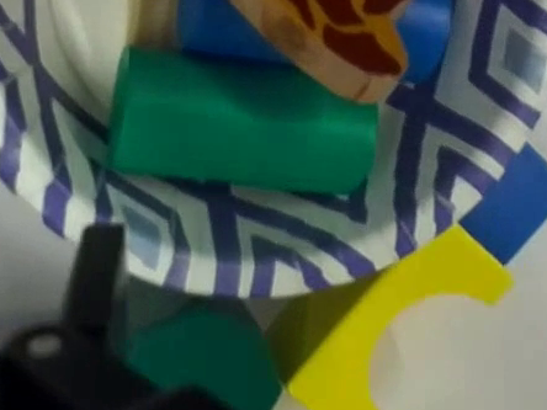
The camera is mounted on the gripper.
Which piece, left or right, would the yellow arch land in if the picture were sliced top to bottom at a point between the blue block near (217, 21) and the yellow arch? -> Right.
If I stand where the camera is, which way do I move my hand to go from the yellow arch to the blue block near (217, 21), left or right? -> Left.
